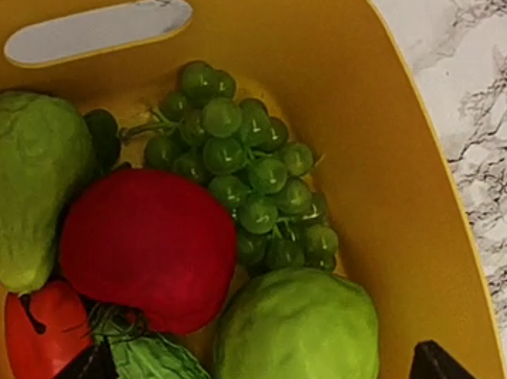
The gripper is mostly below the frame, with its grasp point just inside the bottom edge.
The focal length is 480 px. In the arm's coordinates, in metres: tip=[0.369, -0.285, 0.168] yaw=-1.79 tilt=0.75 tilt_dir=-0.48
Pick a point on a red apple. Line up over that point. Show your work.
Red apple: at (149, 248)
Where the gripper would land: (208, 317)
Error right in the picture ≈ -0.024 m
Error up in the picture ≈ 0.029 m
Picture right, in the arm's axes = (cos(yaw), sin(yaw)) = (cos(-1.79), sin(-1.79)) = (-0.217, -0.976)
Picture up, in the arm's axes = (-sin(yaw), cos(yaw)) = (0.976, -0.217)
Move = error right · picture right + error up · picture up = -0.024 · (-0.217, -0.976) + 0.029 · (0.976, -0.217) = (0.034, 0.017) m
New position = tip + move = (0.369, -0.285) + (0.034, 0.017) = (0.403, -0.268) m
Distance to move = √(0.034² + 0.017²) = 0.038 m
Lined up before the move (within 0.02 m)? 0.038 ≥ 0.02, so no
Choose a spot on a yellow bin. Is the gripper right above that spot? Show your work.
Yellow bin: at (418, 142)
Where the gripper would land: (208, 317)
Error right in the picture ≈ 0.073 m
Error up in the picture ≈ 0.065 m
Picture right, in the arm's axes = (cos(yaw), sin(yaw)) = (cos(-1.79), sin(-1.79)) = (-0.217, -0.976)
Picture up, in the arm's axes = (-sin(yaw), cos(yaw)) = (0.976, -0.217)
Move = error right · picture right + error up · picture up = 0.073 · (-0.217, -0.976) + 0.065 · (0.976, -0.217) = (0.048, -0.085) m
New position = tip + move = (0.369, -0.285) + (0.048, -0.085) = (0.417, -0.370) m
Distance to move = √(0.048² + (-0.085)²) = 0.098 m
Lined up (within 0.02 m)? 0.098 ≥ 0.02, so no
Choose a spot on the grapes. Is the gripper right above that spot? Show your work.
Grapes: at (234, 157)
Where the gripper would land: (208, 317)
Error right in the picture ≈ 0.014 m
Error up in the picture ≈ 0.072 m
Picture right, in the arm's axes = (cos(yaw), sin(yaw)) = (cos(-1.79), sin(-1.79)) = (-0.217, -0.976)
Picture up, in the arm's axes = (-sin(yaw), cos(yaw)) = (0.976, -0.217)
Move = error right · picture right + error up · picture up = 0.014 · (-0.217, -0.976) + 0.072 · (0.976, -0.217) = (0.067, -0.029) m
New position = tip + move = (0.369, -0.285) + (0.067, -0.029) = (0.436, -0.314) m
Distance to move = √(0.067² + (-0.029)²) = 0.073 m
Lined up (within 0.02 m)? 0.073 ≥ 0.02, so no
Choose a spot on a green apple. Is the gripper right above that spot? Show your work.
Green apple: at (298, 347)
Where the gripper would land: (208, 317)
Error right in the picture ≈ 0.033 m
Error up in the picture ≈ -0.012 m
Picture right, in the arm's axes = (cos(yaw), sin(yaw)) = (cos(-1.79), sin(-1.79)) = (-0.217, -0.976)
Picture up, in the arm's axes = (-sin(yaw), cos(yaw)) = (0.976, -0.217)
Move = error right · picture right + error up · picture up = 0.033 · (-0.217, -0.976) + (-0.012) · (0.976, -0.217) = (-0.019, -0.030) m
New position = tip + move = (0.369, -0.285) + (-0.019, -0.030) = (0.350, -0.315) m
Distance to move = √((-0.019)² + (-0.030)²) = 0.036 m
Lined up (within 0.02 m)? 0.036 ≥ 0.02, so no
